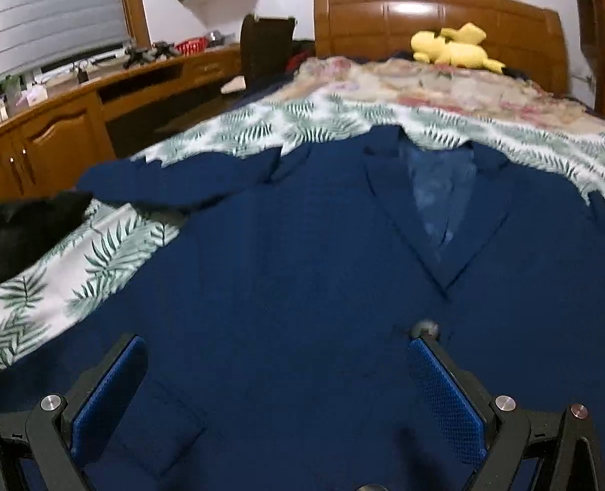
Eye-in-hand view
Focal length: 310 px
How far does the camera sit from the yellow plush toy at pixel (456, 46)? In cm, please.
Estimated at 106.2 centimetres.
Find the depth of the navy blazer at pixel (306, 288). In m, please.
Around 0.217 metres.
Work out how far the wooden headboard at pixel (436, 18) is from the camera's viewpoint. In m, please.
Around 1.140 metres.
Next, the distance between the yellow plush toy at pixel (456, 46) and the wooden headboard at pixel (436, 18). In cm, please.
That's roughly 25.0 centimetres.
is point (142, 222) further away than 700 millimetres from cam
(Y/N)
N
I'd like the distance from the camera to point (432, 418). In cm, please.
Its depth is about 13.0 centimetres.
